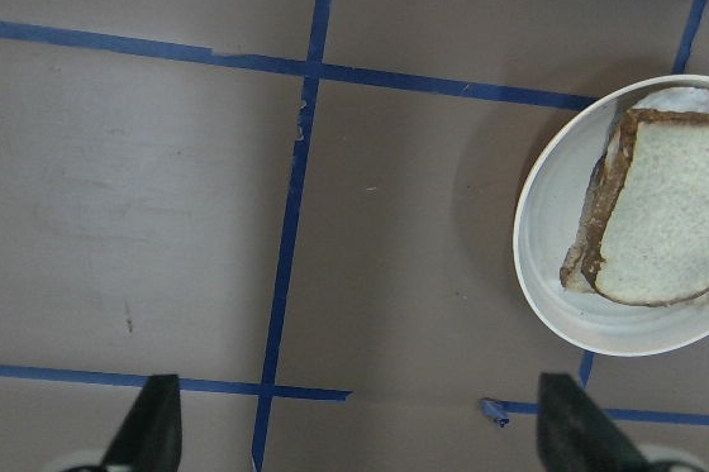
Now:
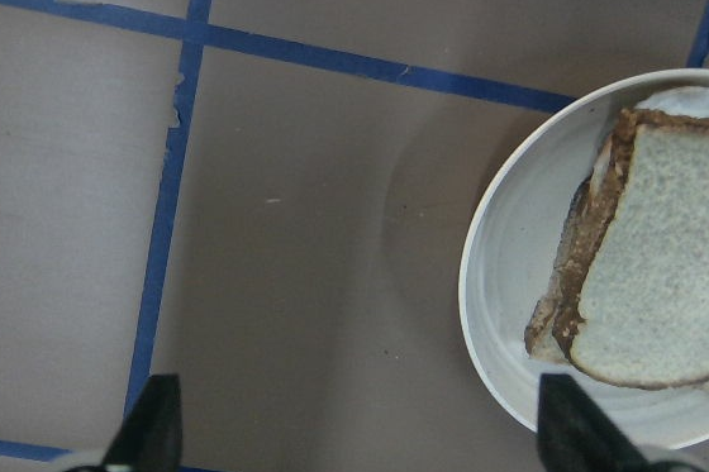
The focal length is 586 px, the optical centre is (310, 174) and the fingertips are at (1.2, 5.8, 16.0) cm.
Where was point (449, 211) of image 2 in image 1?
[501, 188]
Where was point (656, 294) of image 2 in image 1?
[655, 238]
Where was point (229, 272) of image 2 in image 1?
[340, 244]
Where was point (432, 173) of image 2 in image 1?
[488, 160]
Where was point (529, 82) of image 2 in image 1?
[558, 89]
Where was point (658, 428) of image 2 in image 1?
[663, 336]
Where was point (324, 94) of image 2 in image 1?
[408, 108]
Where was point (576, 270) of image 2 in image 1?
[597, 224]
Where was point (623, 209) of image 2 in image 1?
[630, 180]
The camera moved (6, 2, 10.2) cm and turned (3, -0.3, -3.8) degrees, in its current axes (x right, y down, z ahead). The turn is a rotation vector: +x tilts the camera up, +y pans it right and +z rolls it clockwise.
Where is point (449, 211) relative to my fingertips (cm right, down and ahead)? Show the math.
Match in image 1: (501, 188)
Lens distortion: small
Corrected for the turn = (501, 188) rotated by (-3, 0.3, 3.8) degrees = (503, 232)
Parallax in x = 503 - 449 = 54 px
Pixels from centre = 503 - 310 = 193 px
Depth = (focal length * move right - pixels from centre * move ahead) / parallax = (586 * 6 - 193 * 10.2) / 54 = (3516 - 1968.6) / 54 = 1547.4 / 54 = 28.7 cm
Right of the camera = (x - centre x) * depth / focal length = (449 - 310) * 28.7 / 586 = 6.8 cm
Down from the camera = (y - centre y) * depth / focal length = (211 - 174) * 28.7 / 586 = 1.8 cm
From the fingertips = (right, down, depth) - fingertips = (6.8, 1.8, 28.7) - (1.2, 5.8, 16.0) = (5.6, -4.0, 12.7) cm
Between the fingers? no
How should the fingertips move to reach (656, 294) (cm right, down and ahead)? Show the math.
Match in image 1: (655, 238)
Lens distortion: small
Corrected for the turn = (655, 238) rotated by (-3, 0.3, 3.8) degrees = (656, 293)
Parallax in y = 293 - 294 = -1 px, too small to triangulate
Depth by eye: about 27.1 cm
Right of the camera = (x - centre x) * depth / focal length = (656 - 310) * 27.1 / 586 = 16.0 cm
Down from the camera = (y - centre y) * depth / focal length = (294 - 174) * 27.1 / 586 = 5.5 cm
From the fingertips = (right, down, depth) - fingertips = (16.0, 5.5, 27.1) - (1.2, 5.8, 16.0) = (14.8, -0.3, 11.1) cm
Between the fingers? no
